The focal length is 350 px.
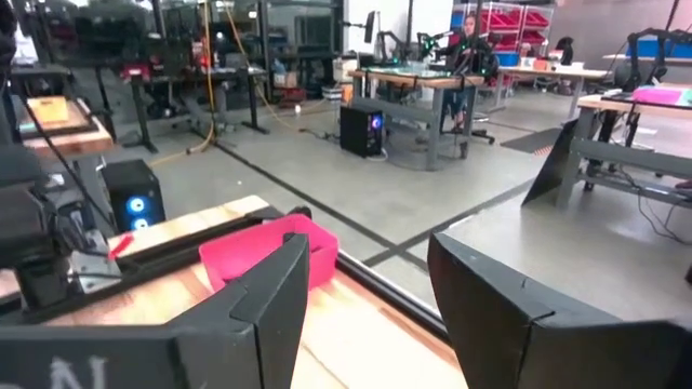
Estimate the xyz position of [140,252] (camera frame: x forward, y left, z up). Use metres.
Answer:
(0.586, 0.343, -0.103)

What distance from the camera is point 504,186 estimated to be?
9.838 ft

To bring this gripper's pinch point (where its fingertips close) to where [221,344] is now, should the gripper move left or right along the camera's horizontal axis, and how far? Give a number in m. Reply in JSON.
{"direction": "left", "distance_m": 0.026}

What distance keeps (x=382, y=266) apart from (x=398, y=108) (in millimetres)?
2002

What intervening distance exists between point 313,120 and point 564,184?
10.774 ft

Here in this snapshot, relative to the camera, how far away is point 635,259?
2036mm

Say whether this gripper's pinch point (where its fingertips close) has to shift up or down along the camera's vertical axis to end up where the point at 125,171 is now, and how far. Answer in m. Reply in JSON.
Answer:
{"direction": "up", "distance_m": 0.129}

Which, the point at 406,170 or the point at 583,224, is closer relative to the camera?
the point at 583,224

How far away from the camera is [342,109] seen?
3.742 metres

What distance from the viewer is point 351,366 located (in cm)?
41.3

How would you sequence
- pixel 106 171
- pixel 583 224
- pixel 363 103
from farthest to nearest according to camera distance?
pixel 363 103
pixel 583 224
pixel 106 171

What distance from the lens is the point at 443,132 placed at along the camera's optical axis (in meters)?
3.673

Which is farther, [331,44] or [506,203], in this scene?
[331,44]

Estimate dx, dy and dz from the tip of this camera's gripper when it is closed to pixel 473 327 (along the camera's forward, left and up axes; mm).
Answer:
(-27, -20, -14)

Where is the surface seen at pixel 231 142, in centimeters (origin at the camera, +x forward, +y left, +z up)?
(421.3, 134.7, 58.9)

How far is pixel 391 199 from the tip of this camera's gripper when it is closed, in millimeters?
2711

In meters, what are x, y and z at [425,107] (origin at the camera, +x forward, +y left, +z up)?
(3.516, -0.815, 0.838)

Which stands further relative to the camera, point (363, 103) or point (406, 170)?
point (363, 103)

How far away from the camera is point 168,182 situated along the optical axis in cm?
309.9

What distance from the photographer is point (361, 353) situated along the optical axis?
0.431m

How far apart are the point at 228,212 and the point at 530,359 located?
764mm

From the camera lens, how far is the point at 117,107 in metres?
4.140

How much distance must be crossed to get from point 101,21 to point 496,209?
4329mm

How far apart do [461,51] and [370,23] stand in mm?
985

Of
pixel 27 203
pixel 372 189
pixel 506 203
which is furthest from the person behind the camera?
pixel 372 189

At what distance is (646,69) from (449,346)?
315.8 cm

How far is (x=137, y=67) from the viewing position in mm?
3240
